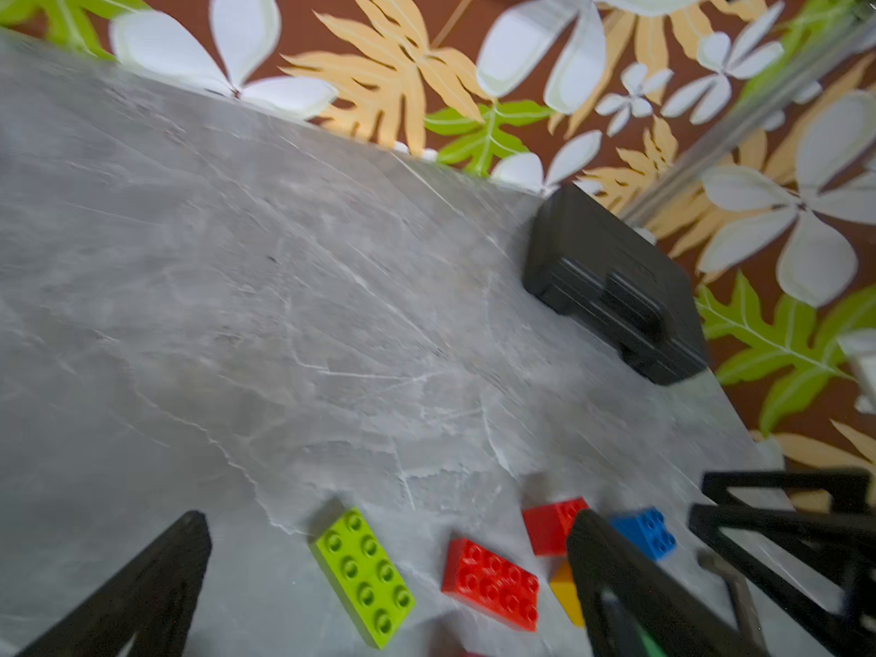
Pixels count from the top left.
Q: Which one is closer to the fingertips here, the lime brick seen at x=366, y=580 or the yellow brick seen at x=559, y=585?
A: Closer one's the lime brick.
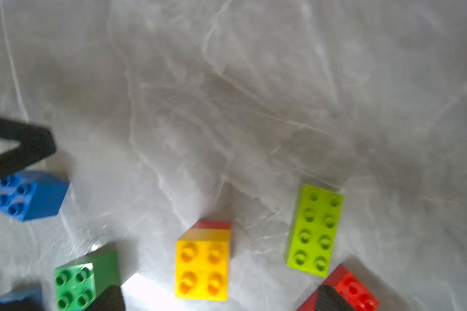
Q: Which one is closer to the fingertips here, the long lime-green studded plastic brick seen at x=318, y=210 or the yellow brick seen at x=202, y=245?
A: Closer one's the yellow brick.
